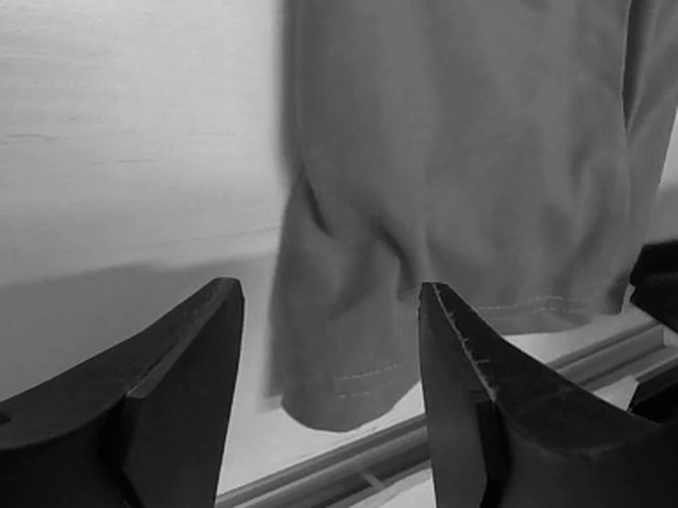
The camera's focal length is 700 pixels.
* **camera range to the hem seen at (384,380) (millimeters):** 218
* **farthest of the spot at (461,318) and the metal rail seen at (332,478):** metal rail seen at (332,478)
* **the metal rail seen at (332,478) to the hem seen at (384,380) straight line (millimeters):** 65
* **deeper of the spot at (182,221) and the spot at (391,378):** spot at (391,378)
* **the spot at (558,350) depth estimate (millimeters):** 341
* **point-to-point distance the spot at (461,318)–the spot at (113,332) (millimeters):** 92
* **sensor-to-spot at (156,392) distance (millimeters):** 91
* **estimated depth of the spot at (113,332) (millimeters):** 170
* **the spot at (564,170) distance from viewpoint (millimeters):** 232
